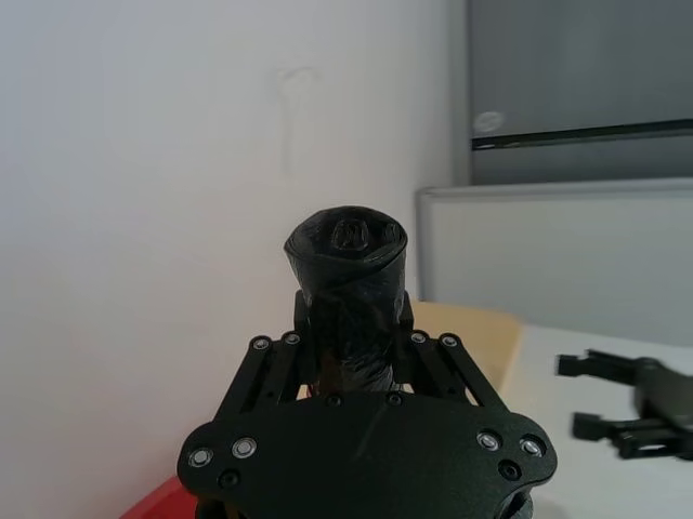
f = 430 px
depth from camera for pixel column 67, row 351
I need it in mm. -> 311 mm
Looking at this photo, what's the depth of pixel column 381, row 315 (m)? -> 0.15 m
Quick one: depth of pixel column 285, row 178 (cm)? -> 47 cm
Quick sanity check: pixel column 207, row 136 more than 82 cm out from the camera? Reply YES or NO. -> NO
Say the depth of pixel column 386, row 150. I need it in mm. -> 653 mm
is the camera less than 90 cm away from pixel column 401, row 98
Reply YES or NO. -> YES
